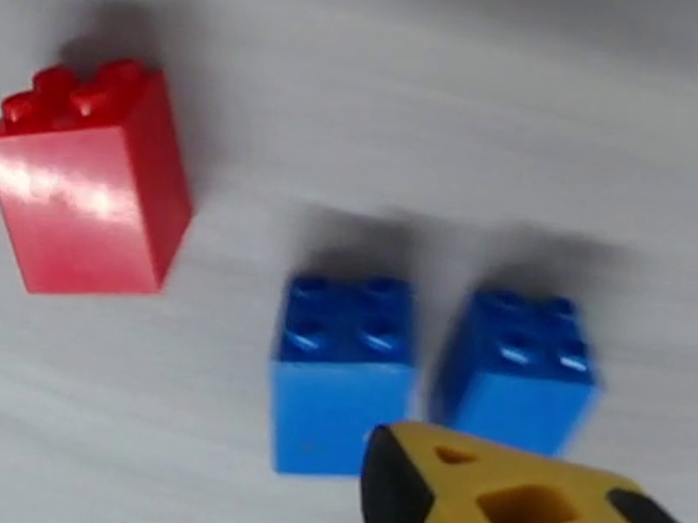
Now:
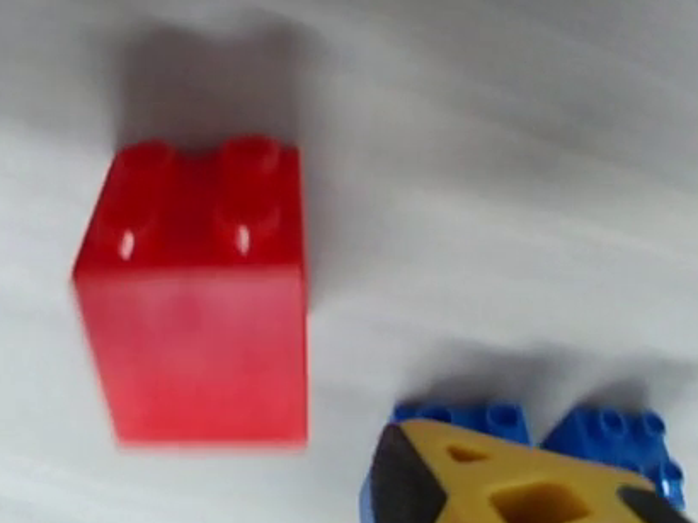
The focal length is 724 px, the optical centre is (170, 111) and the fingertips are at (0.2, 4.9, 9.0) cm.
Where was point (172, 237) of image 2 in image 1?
[43, 113]
